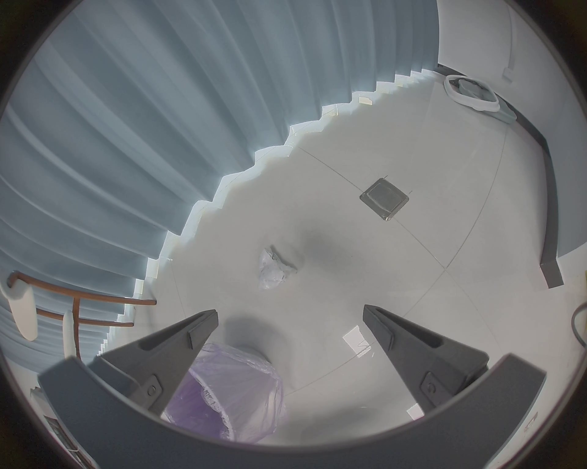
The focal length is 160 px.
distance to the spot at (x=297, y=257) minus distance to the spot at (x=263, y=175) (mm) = -170
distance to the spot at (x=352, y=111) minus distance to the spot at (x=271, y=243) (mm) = 124
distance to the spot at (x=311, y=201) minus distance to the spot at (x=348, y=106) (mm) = -136
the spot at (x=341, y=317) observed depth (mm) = 372
